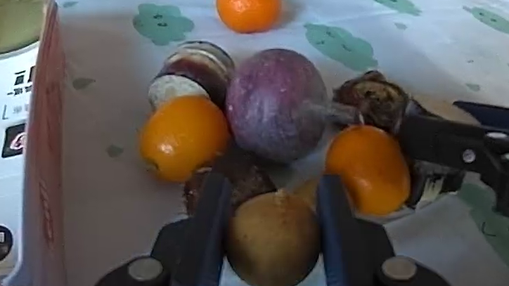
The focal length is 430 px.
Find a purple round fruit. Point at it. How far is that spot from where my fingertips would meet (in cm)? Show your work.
Where the fingertips would meet: pixel (272, 191), depth ~ 13.1 cm
Purple round fruit: pixel (278, 95), depth ~ 17.9 cm
Ahead = object depth - fingertip depth = 17.9 - 13.1 = 4.8 cm
Right of the fingertips ~ 0.3 cm
Down from the fingertips ~ -2.8 cm
Straight-line distance = sqrt(ahead**2 + right**2 + down**2) = sqrt(4.8**2 + 0.3**2 + (-2.8)**2) = 5.6 cm
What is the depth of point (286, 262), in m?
0.094
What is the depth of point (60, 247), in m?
0.139
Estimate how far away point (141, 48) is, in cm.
27.5
